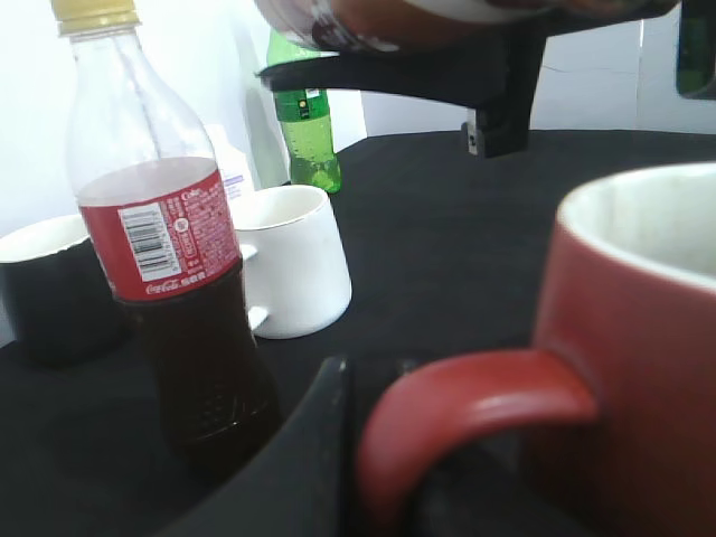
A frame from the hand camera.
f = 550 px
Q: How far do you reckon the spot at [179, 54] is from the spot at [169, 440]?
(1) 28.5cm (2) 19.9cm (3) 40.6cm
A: 3
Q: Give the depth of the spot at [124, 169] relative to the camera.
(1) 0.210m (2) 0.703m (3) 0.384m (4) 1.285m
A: 1
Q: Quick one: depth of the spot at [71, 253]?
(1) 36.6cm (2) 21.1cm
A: 1
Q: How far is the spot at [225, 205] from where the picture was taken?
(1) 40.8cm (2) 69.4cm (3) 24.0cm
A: 3
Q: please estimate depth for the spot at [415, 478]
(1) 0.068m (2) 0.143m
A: 1
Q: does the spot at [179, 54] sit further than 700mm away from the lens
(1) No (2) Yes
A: 1
